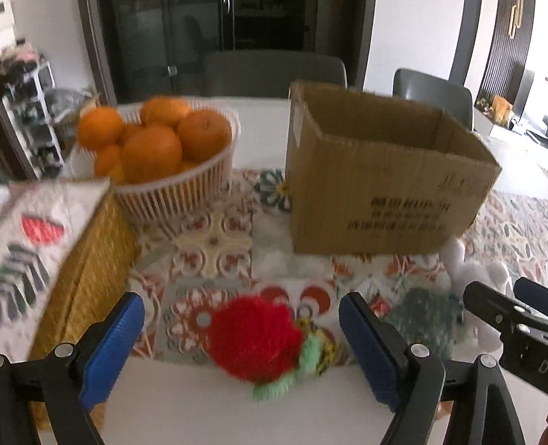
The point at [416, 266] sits 31.6 cm from the camera.
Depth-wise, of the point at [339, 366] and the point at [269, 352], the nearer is the point at [269, 352].
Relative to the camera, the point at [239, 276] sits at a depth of 29.0 cm.
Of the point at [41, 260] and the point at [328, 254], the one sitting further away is the point at [328, 254].
